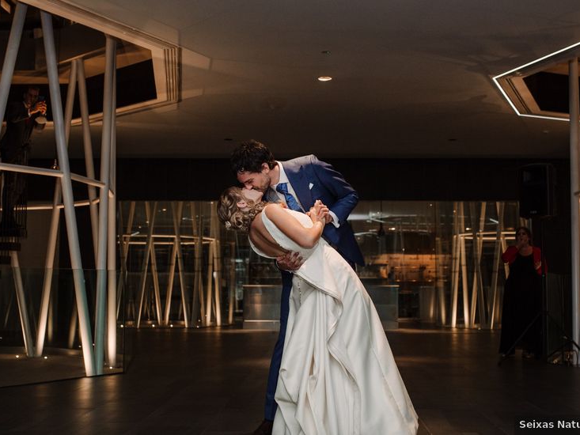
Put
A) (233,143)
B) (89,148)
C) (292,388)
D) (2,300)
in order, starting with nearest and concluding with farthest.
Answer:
(292,388) < (2,300) < (89,148) < (233,143)

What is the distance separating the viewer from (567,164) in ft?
43.4

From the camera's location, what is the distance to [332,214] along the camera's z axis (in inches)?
143

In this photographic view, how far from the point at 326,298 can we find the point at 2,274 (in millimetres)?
3435

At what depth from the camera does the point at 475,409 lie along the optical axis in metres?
4.79

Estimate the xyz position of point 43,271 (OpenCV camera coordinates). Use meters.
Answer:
(-2.04, 0.45, 6.32)

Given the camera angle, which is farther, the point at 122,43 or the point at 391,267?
the point at 391,267

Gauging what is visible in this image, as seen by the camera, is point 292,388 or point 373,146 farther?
point 373,146

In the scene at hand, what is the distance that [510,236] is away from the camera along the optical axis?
13506 mm

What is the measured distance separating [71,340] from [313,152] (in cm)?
714

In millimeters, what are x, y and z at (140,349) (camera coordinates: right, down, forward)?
(-1851, 1632, 9448)

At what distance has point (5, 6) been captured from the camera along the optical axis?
8557mm

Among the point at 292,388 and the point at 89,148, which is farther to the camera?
the point at 89,148

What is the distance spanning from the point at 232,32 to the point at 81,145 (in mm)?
6390

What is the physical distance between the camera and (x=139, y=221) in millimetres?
13795

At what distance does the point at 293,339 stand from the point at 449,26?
3805 millimetres

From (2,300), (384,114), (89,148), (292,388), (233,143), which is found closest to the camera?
(292,388)

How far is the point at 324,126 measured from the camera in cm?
1064

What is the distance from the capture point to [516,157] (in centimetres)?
1319

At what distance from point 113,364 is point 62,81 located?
174 inches

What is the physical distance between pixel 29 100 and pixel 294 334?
5160 mm

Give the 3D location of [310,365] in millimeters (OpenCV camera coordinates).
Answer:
(94, 674, 3438)

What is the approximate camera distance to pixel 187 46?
699 cm
